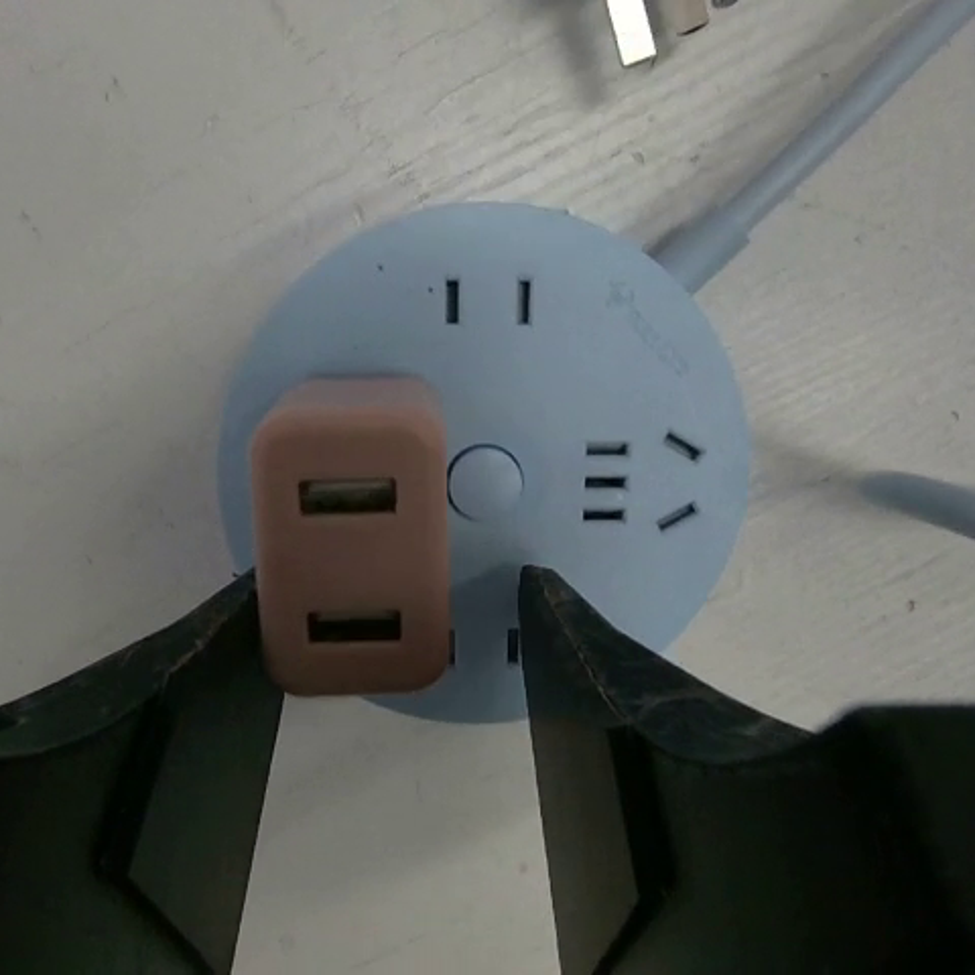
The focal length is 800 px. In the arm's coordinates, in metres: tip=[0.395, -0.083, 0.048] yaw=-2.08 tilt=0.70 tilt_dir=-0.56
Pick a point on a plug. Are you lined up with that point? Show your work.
Plug: at (350, 451)
Going straight down, the gripper lands at: (403, 584)
Gap right in the image ≈ -0.007 m
Gap up in the image ≈ 0.031 m
Image right, in the arm's axes = (cos(yaw), sin(yaw)) = (cos(-2.08), sin(-2.08)) = (-0.487, -0.873)
Image up, in the arm's axes = (-sin(yaw), cos(yaw)) = (0.873, -0.487)
Move = gap right · image right + gap up · image up = -0.007 · (-0.487, -0.873) + 0.031 · (0.873, -0.487) = (0.030, -0.009) m
New position = tip + move = (0.395, -0.083) + (0.030, -0.009) = (0.425, -0.092) m
Distance to move = √(0.030² + (-0.009)²) = 0.031 m
Lined up (within 0.02 m)? 0.031 ≥ 0.02, so no
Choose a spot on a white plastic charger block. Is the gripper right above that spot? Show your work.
White plastic charger block: at (579, 374)
Going straight down, the gripper lands at: (403, 584)
Gap right in the image ≈ 0.032 m
Gap up in the image ≈ 0.039 m
Image right, in the arm's axes = (cos(yaw), sin(yaw)) = (cos(-2.08), sin(-2.08)) = (-0.487, -0.873)
Image up, in the arm's axes = (-sin(yaw), cos(yaw)) = (0.873, -0.487)
Move = gap right · image right + gap up · image up = 0.032 · (-0.487, -0.873) + 0.039 · (0.873, -0.487) = (0.018, -0.047) m
New position = tip + move = (0.395, -0.083) + (0.018, -0.047) = (0.413, -0.130) m
Distance to move = √(0.018² + (-0.047)²) = 0.050 m
Lined up (within 0.02 m)? 0.050 ≥ 0.02, so no
